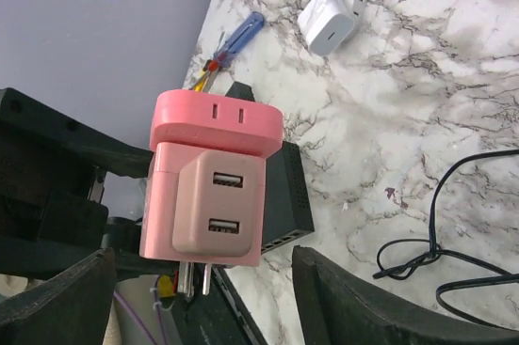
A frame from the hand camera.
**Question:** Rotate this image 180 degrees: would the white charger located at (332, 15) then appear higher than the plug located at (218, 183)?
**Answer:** No.

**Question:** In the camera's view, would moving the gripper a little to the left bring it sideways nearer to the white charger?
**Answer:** No.

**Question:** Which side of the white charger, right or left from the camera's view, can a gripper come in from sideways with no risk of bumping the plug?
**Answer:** Right.

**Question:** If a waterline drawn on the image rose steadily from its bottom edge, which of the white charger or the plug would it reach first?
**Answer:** The plug.

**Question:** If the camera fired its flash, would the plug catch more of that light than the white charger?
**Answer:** Yes.

